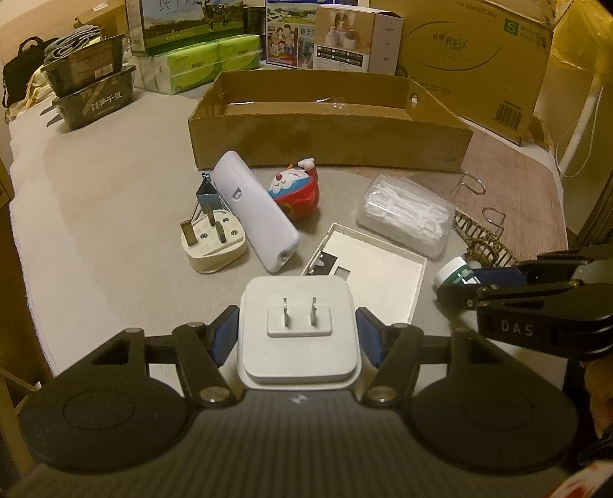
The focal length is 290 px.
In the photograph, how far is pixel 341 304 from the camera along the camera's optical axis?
0.135 metres

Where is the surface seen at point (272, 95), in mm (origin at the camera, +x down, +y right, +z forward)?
(-253, -47, 444)

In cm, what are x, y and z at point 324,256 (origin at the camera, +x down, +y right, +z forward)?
(1.1, 2.0, 23.4)

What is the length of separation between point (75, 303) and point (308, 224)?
22.6 cm

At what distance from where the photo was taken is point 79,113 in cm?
41.7

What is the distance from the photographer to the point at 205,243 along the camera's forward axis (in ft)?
0.703

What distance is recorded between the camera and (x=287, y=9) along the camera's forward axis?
527 mm

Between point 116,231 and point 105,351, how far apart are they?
218 millimetres

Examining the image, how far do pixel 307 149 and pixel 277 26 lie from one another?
53.9 centimetres

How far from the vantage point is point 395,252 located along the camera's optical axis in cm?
23.7

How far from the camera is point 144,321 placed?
0.186m

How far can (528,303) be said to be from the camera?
0.112m

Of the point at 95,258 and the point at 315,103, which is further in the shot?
the point at 315,103

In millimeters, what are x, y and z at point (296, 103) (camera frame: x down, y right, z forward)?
(-239, -5, 450)

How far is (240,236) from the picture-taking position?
220 millimetres

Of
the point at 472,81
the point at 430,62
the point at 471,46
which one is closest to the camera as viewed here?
the point at 471,46

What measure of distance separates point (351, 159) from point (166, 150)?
0.246m

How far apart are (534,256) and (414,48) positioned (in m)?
0.484

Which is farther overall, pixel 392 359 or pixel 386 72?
pixel 386 72

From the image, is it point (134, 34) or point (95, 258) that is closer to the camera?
point (95, 258)

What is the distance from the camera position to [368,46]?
0.418 metres

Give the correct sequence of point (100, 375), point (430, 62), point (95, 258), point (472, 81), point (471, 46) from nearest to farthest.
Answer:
point (100, 375) → point (95, 258) → point (471, 46) → point (472, 81) → point (430, 62)

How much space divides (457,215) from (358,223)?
12.1 centimetres
